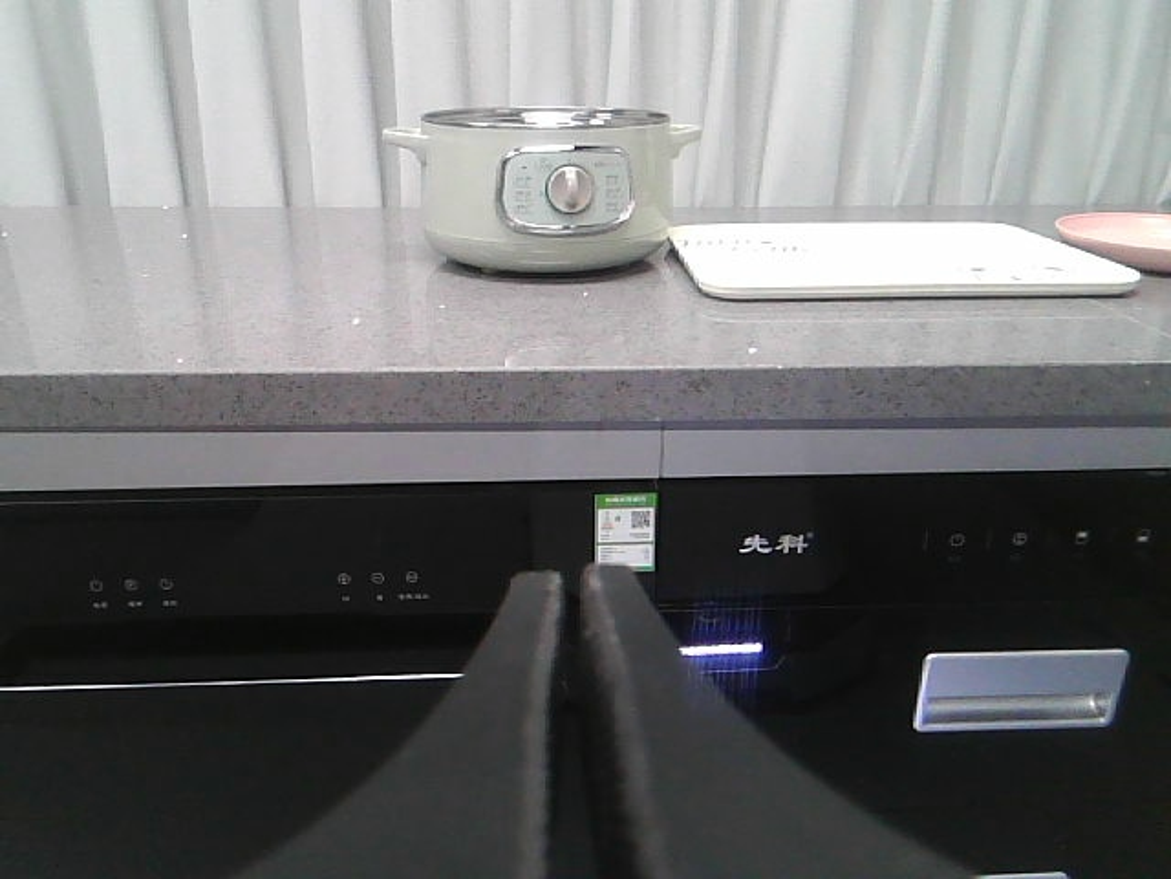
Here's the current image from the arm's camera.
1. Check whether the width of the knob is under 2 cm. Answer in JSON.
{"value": false}
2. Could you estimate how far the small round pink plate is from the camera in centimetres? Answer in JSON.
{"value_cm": 82.3}
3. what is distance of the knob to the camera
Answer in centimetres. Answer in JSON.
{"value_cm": 75.9}
